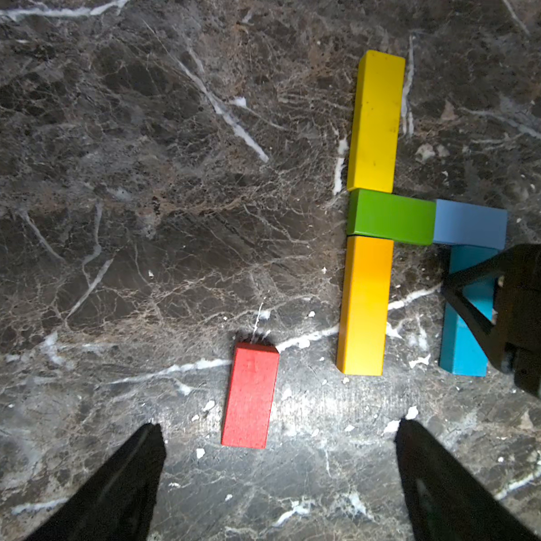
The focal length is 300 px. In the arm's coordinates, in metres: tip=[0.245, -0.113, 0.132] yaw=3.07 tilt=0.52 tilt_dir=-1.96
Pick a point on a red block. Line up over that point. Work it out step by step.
Red block: at (251, 395)
Where the gripper would land: (247, 348)
Offset right in the picture ~ 0.002 m
Offset up in the picture ~ -0.029 m
Picture right, in the arm's axes = (cos(yaw), sin(yaw)) = (cos(3.07), sin(3.07)) = (-0.997, 0.072)
Picture up, in the arm's axes = (-sin(yaw), cos(yaw)) = (-0.072, -0.997)
Move = offset right * picture right + offset up * picture up = 0.002 * (-0.997, 0.072) + (-0.029) * (-0.072, -0.997) = (0.000, 0.029) m
Goal = tip + move = (0.245, -0.113) + (0.000, 0.029) = (0.245, -0.084) m
Distance to move = sqrt(0.000**2 + 0.029**2) = 0.029 m
Lined up to begin with (within 0.02 m)? 0.029 >= 0.02, so no
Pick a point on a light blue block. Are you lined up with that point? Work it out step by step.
Light blue block: at (468, 223)
Where the gripper would land: (247, 348)
Offset right in the picture ~ 0.163 m
Offset up in the picture ~ 0.080 m
Picture right, in the arm's axes = (cos(yaw), sin(yaw)) = (cos(3.07), sin(3.07)) = (-0.997, 0.072)
Picture up, in the arm's axes = (-sin(yaw), cos(yaw)) = (-0.072, -0.997)
Move = offset right * picture right + offset up * picture up = 0.163 * (-0.997, 0.072) + 0.080 * (-0.072, -0.997) = (-0.168, -0.068) m
Goal = tip + move = (0.245, -0.113) + (-0.168, -0.068) = (0.077, -0.181) m
Distance to move = sqrt((-0.168)**2 + (-0.068)**2) = 0.181 m
Lined up (within 0.02 m)? 0.181 >= 0.02, so no
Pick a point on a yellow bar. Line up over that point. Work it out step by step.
Yellow bar: at (378, 122)
Where the gripper would land: (247, 348)
Offset right in the picture ~ 0.091 m
Offset up in the picture ~ 0.144 m
Picture right, in the arm's axes = (cos(yaw), sin(yaw)) = (cos(3.07), sin(3.07)) = (-0.997, 0.072)
Picture up, in the arm's axes = (-sin(yaw), cos(yaw)) = (-0.072, -0.997)
Move = offset right * picture right + offset up * picture up = 0.091 * (-0.997, 0.072) + 0.144 * (-0.072, -0.997) = (-0.101, -0.137) m
Goal = tip + move = (0.245, -0.113) + (-0.101, -0.137) = (0.144, -0.250) m
Distance to move = sqrt((-0.101)**2 + (-0.137)**2) = 0.170 m
Lined up to begin with (within 0.02 m)? 0.170 >= 0.02, so no
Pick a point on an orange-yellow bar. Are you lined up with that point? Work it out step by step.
Orange-yellow bar: at (365, 304)
Where the gripper would land: (247, 348)
Offset right in the picture ~ 0.082 m
Offset up in the picture ~ 0.026 m
Picture right, in the arm's axes = (cos(yaw), sin(yaw)) = (cos(3.07), sin(3.07)) = (-0.997, 0.072)
Picture up, in the arm's axes = (-sin(yaw), cos(yaw)) = (-0.072, -0.997)
Move = offset right * picture right + offset up * picture up = 0.082 * (-0.997, 0.072) + 0.026 * (-0.072, -0.997) = (-0.084, -0.020) m
Goal = tip + move = (0.245, -0.113) + (-0.084, -0.020) = (0.161, -0.133) m
Distance to move = sqrt((-0.084)**2 + (-0.020)**2) = 0.086 m
Lined up (within 0.02 m)? 0.086 >= 0.02, so no
